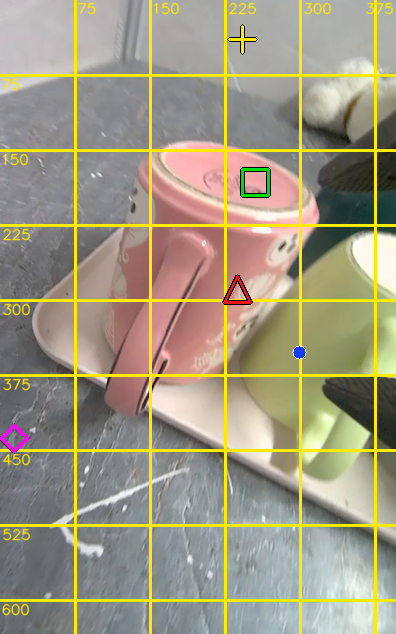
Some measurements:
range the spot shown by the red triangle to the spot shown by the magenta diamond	134 millimeters.
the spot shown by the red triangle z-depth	173 millimeters.
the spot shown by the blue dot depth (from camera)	206 millimeters.
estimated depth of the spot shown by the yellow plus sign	681 millimeters.
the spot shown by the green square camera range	179 millimeters.
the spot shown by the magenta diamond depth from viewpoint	187 millimeters.
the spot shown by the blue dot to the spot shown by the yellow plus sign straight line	740 millimeters.
